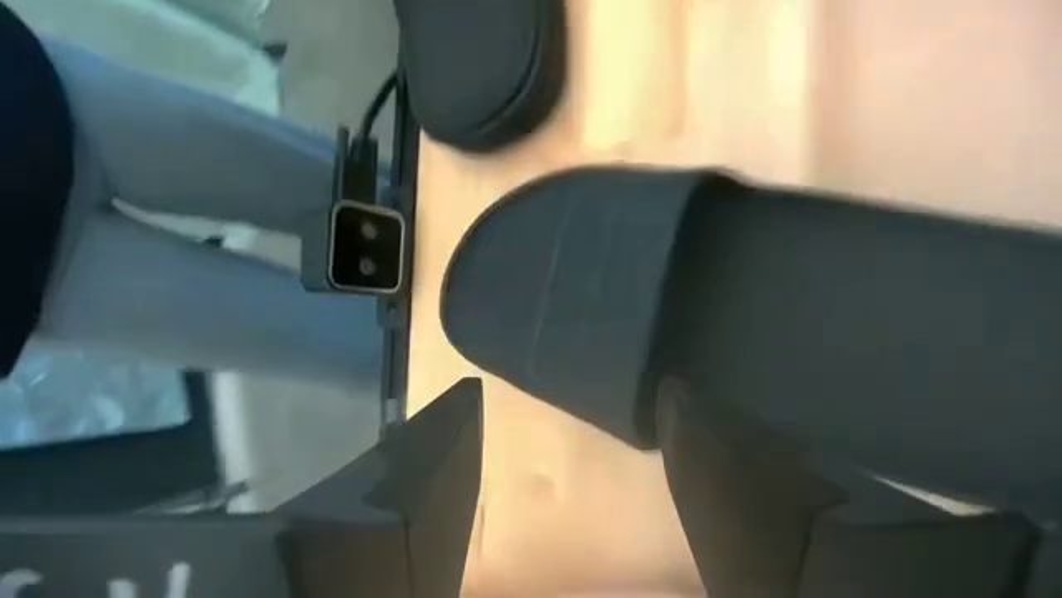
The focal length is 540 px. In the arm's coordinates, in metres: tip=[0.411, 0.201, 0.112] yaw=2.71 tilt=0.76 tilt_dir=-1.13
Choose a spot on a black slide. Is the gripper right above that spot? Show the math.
Black slide: at (485, 52)
Where the gripper would land: (707, 380)
Offset right in the image ≈ -0.094 m
Offset up in the image ≈ 0.145 m
Image right, in the arm's axes = (cos(yaw), sin(yaw)) = (cos(2.71), sin(2.71)) = (-0.908, 0.418)
Image up, in the arm's axes = (-sin(yaw), cos(yaw)) = (-0.418, -0.908)
Move = offset right · image right + offset up · image up = -0.094 · (-0.908, 0.418) + 0.145 · (-0.418, -0.908) = (0.025, -0.171) m
New position = tip + move = (0.411, 0.201) + (0.025, -0.171) = (0.436, 0.030) m
Length of the move = √(0.025² + (-0.171)²) = 0.173 m
Lined up (within 0.02 m)? 0.173 ≥ 0.02, so no
